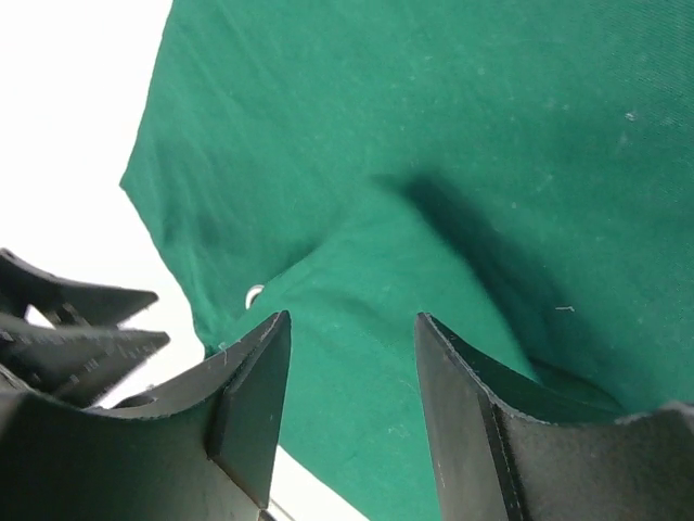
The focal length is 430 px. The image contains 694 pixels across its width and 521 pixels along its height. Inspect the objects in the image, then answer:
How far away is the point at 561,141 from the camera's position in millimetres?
163

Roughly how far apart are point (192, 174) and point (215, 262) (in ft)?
0.274

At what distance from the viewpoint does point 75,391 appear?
0.279m

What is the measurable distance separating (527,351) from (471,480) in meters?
0.145

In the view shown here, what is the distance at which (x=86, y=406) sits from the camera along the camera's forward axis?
285mm

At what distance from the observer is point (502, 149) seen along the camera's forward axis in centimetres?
17.9

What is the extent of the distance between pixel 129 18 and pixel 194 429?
0.391m

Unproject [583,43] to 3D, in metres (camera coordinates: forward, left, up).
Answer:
(0.146, -0.079, 0.077)

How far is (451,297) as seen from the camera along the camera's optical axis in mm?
209

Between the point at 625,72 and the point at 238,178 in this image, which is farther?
the point at 238,178

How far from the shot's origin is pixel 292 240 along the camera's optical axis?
0.304 metres

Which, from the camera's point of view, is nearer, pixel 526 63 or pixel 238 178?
pixel 526 63

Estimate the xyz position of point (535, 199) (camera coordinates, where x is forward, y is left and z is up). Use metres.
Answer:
(0.178, -0.075, 0.029)

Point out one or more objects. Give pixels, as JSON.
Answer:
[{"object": "ring", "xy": [255, 294]}]

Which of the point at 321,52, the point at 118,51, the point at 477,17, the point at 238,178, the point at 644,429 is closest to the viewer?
the point at 644,429

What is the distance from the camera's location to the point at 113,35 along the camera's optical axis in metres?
0.368

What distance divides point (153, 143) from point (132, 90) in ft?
0.162

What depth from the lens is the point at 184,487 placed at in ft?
0.205
